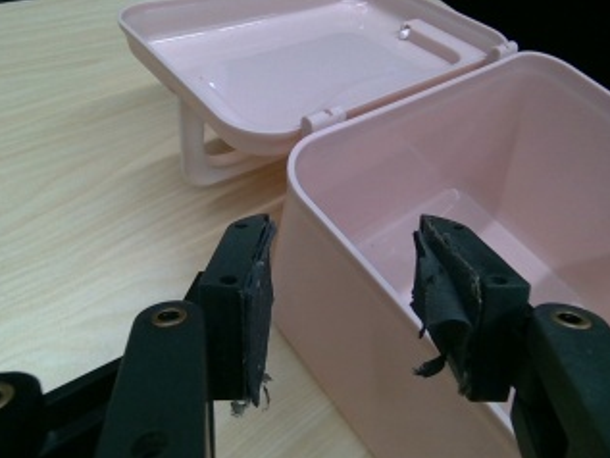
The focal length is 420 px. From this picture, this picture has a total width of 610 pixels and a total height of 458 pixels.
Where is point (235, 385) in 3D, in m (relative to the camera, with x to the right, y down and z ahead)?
(-0.013, 0.030, 0.079)

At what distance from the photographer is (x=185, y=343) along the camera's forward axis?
2.57 inches

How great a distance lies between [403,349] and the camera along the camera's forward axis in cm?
14.9

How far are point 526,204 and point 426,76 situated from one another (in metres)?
0.14

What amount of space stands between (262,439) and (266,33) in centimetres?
26.3

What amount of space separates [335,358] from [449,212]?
187 millimetres

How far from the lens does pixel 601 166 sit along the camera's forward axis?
10.32 inches

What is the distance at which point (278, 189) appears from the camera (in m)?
0.32

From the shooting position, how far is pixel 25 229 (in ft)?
0.87

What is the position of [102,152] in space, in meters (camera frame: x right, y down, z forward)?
(-0.151, -0.057, 0.312)

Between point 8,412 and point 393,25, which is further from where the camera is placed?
point 393,25

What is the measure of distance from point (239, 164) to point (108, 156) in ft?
0.32

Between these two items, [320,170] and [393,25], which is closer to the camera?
[320,170]

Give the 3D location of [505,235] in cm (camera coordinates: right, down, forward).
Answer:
(16.1, 0.5, 33.3)

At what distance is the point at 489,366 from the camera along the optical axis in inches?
3.12

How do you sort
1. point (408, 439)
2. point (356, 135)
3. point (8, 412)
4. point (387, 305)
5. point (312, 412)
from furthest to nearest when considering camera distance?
point (312, 412)
point (356, 135)
point (408, 439)
point (387, 305)
point (8, 412)

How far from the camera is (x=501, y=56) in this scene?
0.826 feet

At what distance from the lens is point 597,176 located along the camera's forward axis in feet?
0.87

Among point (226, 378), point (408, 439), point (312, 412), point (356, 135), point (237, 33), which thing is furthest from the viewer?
point (237, 33)

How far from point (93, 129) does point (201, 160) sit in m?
0.11

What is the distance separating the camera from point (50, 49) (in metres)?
0.37

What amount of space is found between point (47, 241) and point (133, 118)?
12.5cm

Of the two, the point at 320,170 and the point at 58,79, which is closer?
the point at 320,170
